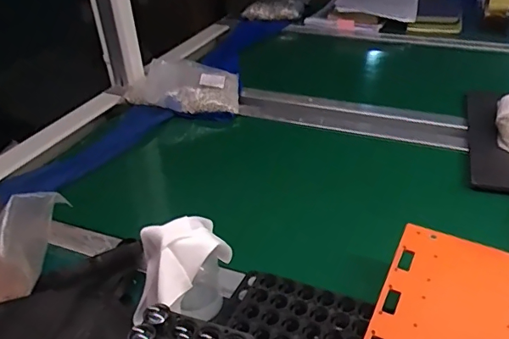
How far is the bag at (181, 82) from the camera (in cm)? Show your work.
Edge pixels: (127, 88), (239, 104)
Real size ~ 24.1 cm
Size in the image = sqrt((239 - 127)**2 + (104 - 88)**2) = 113 px
Focal length ~ 480 px
Distance from the camera = focal length * real size / size in the image = 480 * 24.1 / 113 = 102.4 cm
